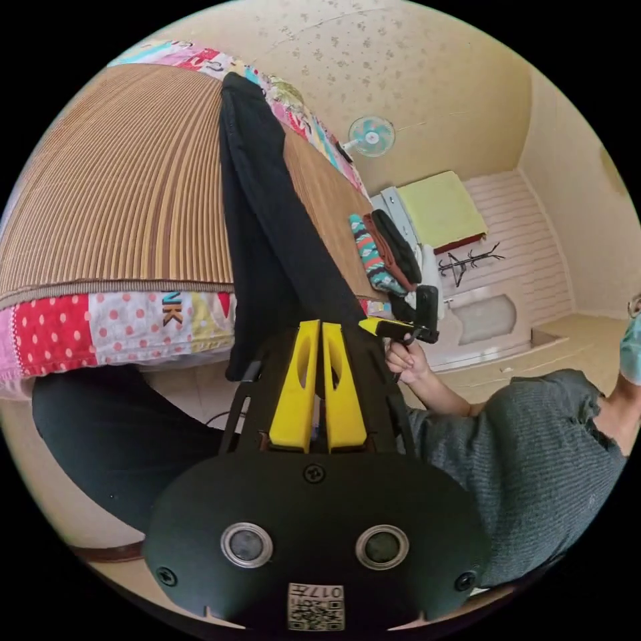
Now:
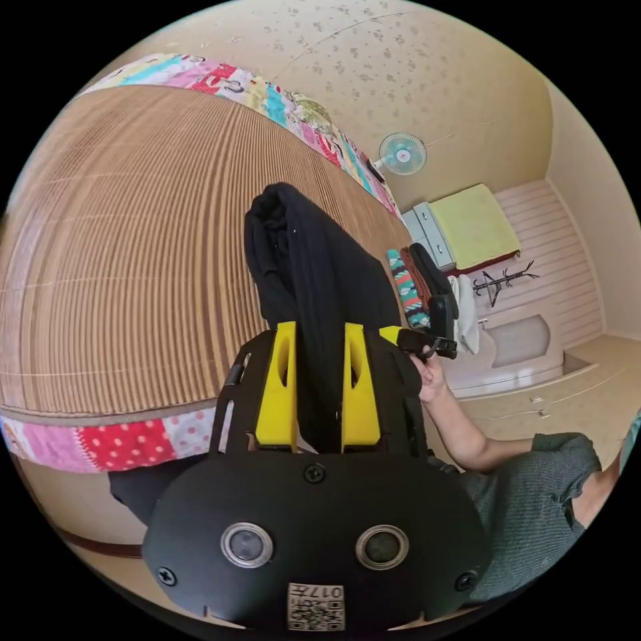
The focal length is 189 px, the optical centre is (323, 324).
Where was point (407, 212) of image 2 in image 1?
[374, 196]
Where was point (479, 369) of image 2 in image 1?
[446, 347]
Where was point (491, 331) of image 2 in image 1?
[456, 310]
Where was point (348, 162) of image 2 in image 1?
[316, 139]
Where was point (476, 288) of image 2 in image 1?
[441, 268]
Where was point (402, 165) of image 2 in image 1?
[371, 147]
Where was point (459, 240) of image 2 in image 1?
[425, 223]
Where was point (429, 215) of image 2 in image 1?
[396, 199]
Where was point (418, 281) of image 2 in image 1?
[380, 243]
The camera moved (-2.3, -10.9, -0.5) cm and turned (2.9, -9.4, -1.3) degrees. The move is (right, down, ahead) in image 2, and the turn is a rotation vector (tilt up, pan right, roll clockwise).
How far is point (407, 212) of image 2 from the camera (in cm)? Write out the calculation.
Same point in image 1: (374, 196)
Lens distortion: too large to triangulate
Depth ≈ 182.3 cm
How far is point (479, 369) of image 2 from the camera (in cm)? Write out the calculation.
Same point in image 1: (446, 347)
Lens distortion: too large to triangulate
Depth ≈ 182.1 cm
